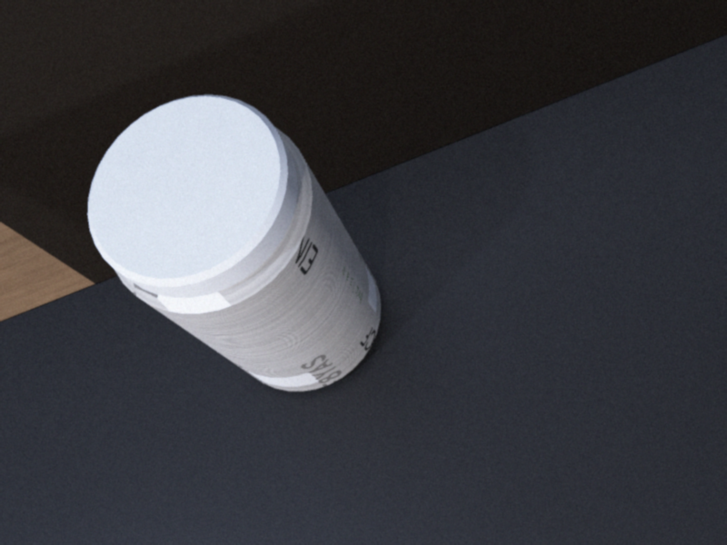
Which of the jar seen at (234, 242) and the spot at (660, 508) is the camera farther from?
the spot at (660, 508)
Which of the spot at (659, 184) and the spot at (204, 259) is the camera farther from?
the spot at (659, 184)
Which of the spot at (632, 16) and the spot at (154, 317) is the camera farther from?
the spot at (632, 16)
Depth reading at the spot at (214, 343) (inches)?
~12.1 in
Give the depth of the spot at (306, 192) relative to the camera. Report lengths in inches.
~10.8 in
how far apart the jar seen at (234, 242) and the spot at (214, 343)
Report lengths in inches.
~2.8 in
